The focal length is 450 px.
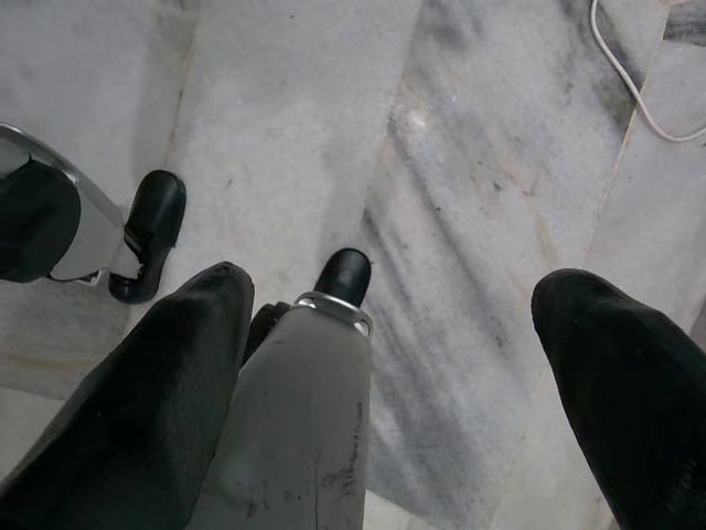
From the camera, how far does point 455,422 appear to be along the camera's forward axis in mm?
646

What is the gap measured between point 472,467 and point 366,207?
40.7 centimetres

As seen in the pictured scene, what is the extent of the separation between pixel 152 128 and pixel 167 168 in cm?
5.7

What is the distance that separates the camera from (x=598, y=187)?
62.0 centimetres

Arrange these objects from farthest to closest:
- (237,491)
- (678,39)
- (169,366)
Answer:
(678,39) > (237,491) > (169,366)

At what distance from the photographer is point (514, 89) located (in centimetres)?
61.0

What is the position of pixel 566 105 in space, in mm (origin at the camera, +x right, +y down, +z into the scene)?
(292, -212, 611)

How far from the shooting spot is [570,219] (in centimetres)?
62.4

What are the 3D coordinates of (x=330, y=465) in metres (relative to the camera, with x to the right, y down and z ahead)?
(-0.007, 0.060, 0.132)

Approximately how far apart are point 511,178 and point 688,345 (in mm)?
594

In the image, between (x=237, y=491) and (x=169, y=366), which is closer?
(x=169, y=366)

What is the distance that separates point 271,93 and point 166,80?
0.480ft

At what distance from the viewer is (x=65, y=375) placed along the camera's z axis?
0.653 m

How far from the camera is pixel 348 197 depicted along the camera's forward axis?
62.5 cm

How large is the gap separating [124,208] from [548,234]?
596 mm

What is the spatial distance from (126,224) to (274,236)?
0.643 ft

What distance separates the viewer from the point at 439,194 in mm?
624

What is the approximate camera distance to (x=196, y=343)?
70 millimetres

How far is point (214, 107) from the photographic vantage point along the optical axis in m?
0.614

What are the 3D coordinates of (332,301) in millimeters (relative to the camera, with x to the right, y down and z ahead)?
(-16, 31, 338)

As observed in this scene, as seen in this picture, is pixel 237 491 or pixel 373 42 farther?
pixel 373 42

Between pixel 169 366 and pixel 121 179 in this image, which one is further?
pixel 121 179

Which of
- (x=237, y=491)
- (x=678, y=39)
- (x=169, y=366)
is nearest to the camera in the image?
(x=169, y=366)
